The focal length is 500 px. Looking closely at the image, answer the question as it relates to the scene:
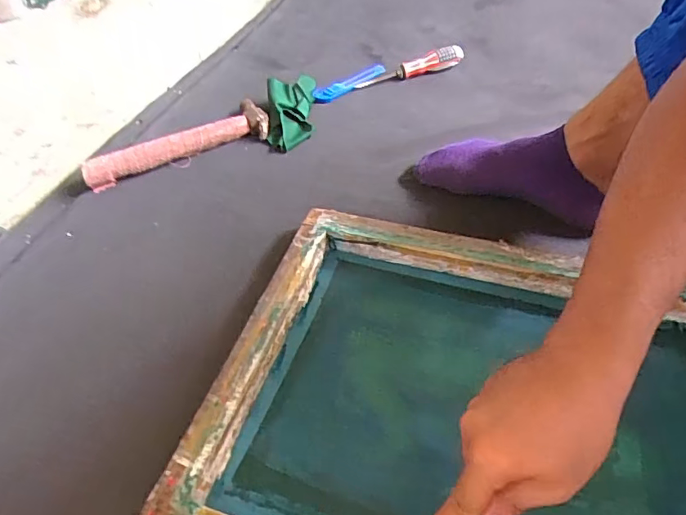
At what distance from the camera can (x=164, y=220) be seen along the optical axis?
634 millimetres

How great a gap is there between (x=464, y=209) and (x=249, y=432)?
351 mm

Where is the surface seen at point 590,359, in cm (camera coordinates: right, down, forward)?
(15.3, 6.3, 31.1)

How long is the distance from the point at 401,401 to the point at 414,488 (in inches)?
3.07

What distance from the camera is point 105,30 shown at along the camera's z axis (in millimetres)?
1169

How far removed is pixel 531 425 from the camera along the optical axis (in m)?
0.314

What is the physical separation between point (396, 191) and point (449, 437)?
0.315m

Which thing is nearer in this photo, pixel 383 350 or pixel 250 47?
pixel 383 350

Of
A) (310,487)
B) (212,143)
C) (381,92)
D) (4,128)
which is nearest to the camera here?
(310,487)

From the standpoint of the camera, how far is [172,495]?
0.389m

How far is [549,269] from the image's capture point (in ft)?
1.653

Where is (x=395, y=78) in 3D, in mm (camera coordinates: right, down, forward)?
(82, -280, 786)

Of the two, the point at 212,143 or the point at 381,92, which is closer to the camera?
the point at 212,143

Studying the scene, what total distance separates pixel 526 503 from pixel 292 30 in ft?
2.826

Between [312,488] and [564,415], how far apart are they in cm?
21.7

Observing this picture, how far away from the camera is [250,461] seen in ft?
1.428

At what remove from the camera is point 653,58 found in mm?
446

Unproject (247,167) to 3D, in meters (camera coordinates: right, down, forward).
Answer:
(-0.132, -0.124, 0.692)

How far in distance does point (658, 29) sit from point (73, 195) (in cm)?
67.8

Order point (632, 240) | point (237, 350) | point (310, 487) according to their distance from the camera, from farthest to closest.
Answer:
point (237, 350)
point (310, 487)
point (632, 240)

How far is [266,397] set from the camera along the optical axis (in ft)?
1.551

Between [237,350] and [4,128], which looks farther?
[4,128]

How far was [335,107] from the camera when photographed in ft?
2.475
